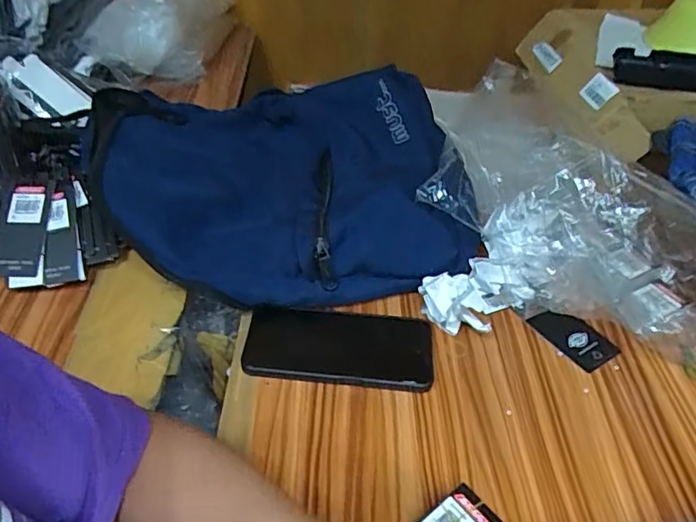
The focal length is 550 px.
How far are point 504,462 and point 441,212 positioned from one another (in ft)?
0.794

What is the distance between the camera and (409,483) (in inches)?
16.82

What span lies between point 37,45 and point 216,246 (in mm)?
484

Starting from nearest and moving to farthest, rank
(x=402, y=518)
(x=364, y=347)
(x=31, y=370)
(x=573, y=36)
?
(x=31, y=370) → (x=402, y=518) → (x=364, y=347) → (x=573, y=36)

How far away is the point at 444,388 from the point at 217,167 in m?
0.366

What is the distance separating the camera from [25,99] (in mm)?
671

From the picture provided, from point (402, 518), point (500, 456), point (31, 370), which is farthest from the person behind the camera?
point (500, 456)

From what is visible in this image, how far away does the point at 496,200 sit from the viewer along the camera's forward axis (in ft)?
1.901

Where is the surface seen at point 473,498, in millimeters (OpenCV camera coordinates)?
(89, 169, 396)

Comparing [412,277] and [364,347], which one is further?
[412,277]

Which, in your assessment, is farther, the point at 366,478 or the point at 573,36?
the point at 573,36

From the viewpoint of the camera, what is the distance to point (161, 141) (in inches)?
24.97

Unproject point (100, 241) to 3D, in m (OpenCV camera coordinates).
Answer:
(-0.267, -0.022, 0.576)

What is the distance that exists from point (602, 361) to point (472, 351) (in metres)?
0.119

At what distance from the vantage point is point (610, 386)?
1.680 feet

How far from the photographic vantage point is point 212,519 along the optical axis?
0.979 ft

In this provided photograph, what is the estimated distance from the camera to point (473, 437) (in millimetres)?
460

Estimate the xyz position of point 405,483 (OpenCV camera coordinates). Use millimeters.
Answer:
(44, 172, 427)

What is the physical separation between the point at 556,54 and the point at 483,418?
0.535 meters

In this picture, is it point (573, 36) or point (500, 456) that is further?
point (573, 36)

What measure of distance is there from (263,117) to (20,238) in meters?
0.333

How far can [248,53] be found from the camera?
3.142 feet

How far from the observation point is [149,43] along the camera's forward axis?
90.2 centimetres
